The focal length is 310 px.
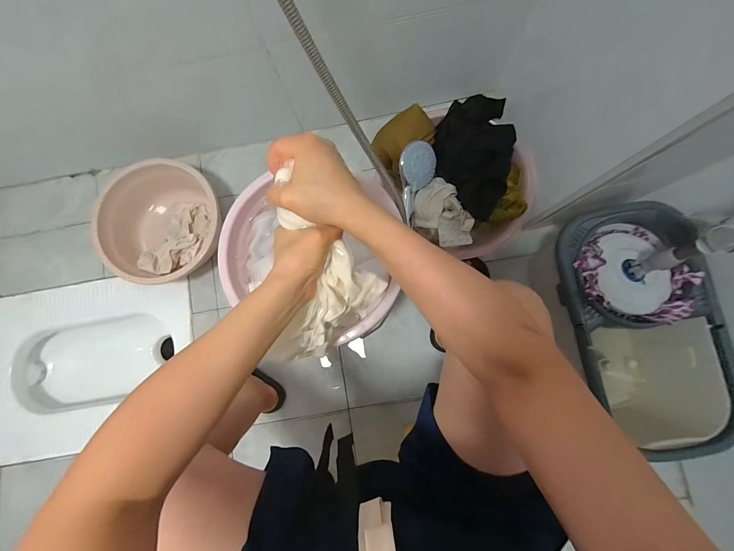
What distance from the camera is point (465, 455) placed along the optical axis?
366 millimetres

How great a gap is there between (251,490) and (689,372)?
32.64 inches

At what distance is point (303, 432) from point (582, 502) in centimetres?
71.1

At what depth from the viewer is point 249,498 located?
39.6 centimetres

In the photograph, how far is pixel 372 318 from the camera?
0.510 m

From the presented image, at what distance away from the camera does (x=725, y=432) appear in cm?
55.7

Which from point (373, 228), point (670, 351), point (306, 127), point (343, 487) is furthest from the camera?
point (306, 127)

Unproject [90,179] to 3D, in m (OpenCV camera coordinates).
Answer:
(-0.800, -0.277, 0.905)

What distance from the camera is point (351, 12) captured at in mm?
654

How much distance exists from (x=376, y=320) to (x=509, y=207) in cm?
38.4

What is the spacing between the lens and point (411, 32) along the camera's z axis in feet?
2.191

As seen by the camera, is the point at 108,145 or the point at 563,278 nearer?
the point at 563,278

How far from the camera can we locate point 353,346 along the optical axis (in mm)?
794

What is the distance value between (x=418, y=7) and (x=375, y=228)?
620 mm

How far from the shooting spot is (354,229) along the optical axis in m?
0.282

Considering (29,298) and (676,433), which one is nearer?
(676,433)

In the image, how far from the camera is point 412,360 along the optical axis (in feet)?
2.506

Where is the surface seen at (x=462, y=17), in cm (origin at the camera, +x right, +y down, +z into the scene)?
(19.2, -51.6, 62.8)

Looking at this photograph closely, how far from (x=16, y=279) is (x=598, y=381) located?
1.452 m

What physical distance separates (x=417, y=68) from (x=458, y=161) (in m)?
0.237

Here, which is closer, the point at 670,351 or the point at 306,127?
the point at 670,351

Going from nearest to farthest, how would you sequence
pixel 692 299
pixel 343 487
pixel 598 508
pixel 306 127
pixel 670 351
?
pixel 598 508
pixel 343 487
pixel 692 299
pixel 670 351
pixel 306 127

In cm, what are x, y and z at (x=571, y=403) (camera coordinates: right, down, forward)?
(13.9, 8.7, 21.3)
